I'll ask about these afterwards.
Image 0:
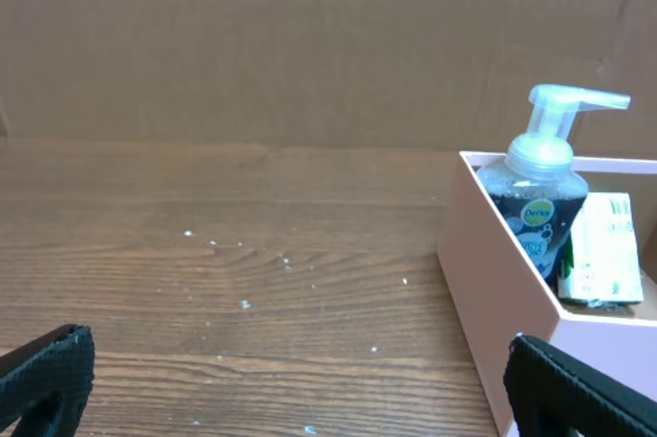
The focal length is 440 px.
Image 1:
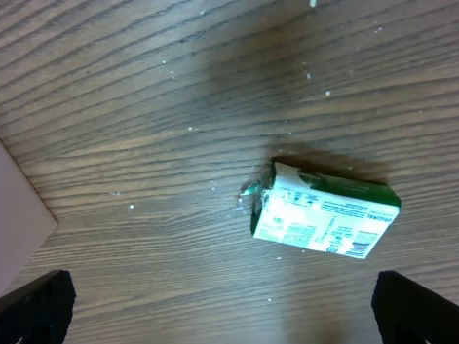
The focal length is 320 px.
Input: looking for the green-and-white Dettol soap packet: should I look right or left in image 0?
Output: Right.
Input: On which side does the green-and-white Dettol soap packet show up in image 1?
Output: Right.
